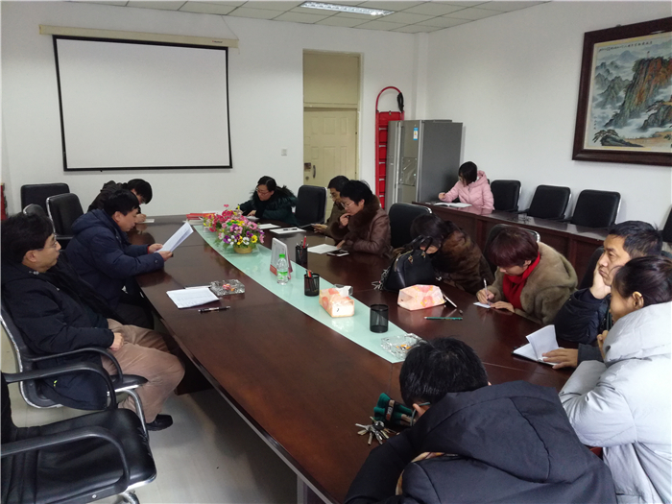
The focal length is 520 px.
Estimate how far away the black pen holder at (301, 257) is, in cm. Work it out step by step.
Edge pixels: (300, 243), (300, 265)
Real span ≈ 14.2 cm
Apparent span = 265 − 243 = 22 px
Distance = focal length × real span / apparent span = 520 × 14.2 / 22 = 335.6 cm
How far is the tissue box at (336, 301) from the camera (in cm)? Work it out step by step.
Edge pixels: (318, 301), (354, 301)
Real span ≈ 17.6 cm
Apparent span = 354 − 318 = 36 px
Distance = focal length × real span / apparent span = 520 × 17.6 / 36 = 254.2 cm
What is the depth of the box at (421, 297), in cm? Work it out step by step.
Edge pixels: (397, 303), (443, 294)
Real span ≈ 24.1 cm
Apparent span = √((443 − 397)² + (303 − 294)²) = 47 px
Distance = focal length × real span / apparent span = 520 × 24.1 / 47 = 266.6 cm
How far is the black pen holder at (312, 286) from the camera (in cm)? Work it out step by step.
Edge pixels: (311, 273), (311, 296)
Real span ≈ 12.6 cm
Apparent span = 296 − 273 = 23 px
Distance = focal length × real span / apparent span = 520 × 12.6 / 23 = 284.9 cm
